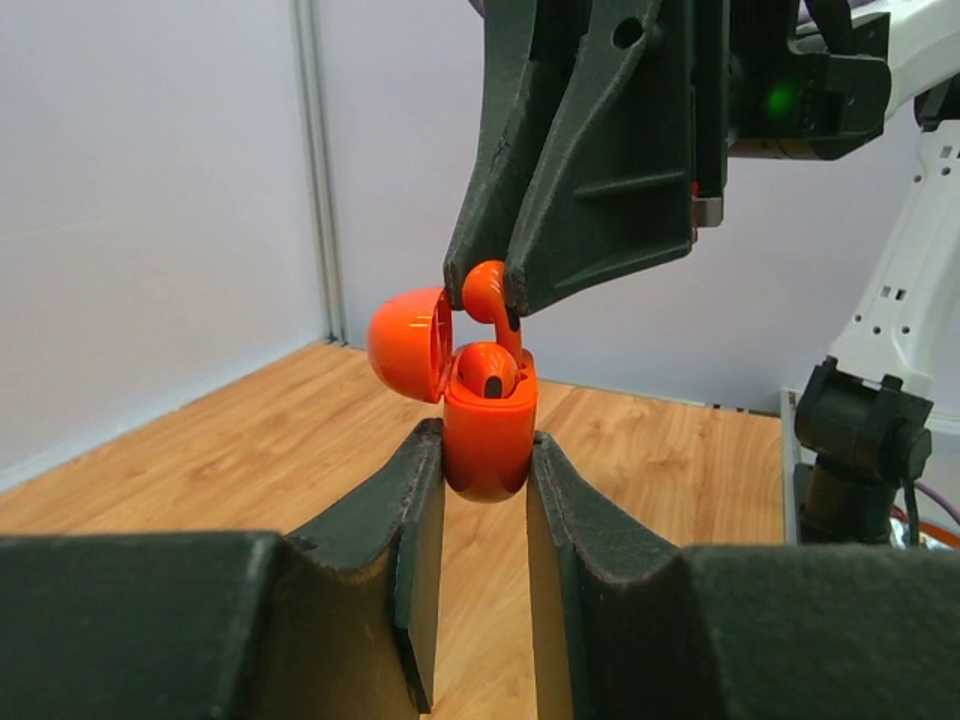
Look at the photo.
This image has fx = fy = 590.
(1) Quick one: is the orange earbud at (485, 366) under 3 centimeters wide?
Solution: Yes
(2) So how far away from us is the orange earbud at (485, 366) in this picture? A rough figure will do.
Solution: The depth is 0.12 meters.
